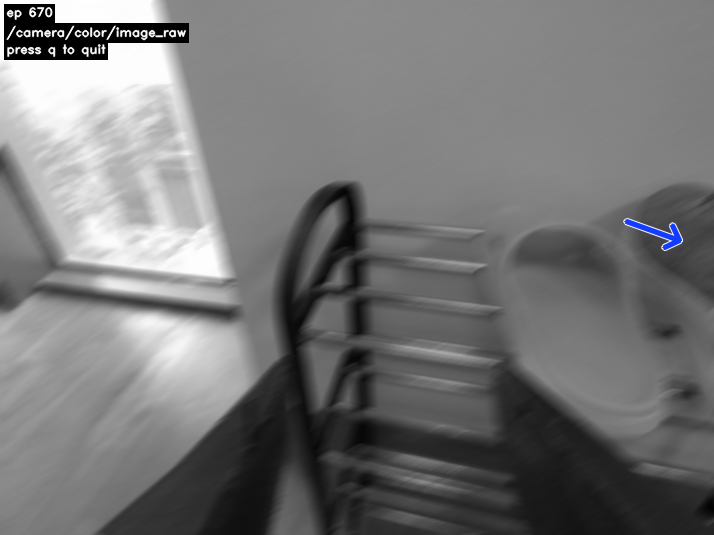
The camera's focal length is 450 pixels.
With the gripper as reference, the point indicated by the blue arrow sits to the right.
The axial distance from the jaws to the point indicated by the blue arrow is 20.3 centimeters.
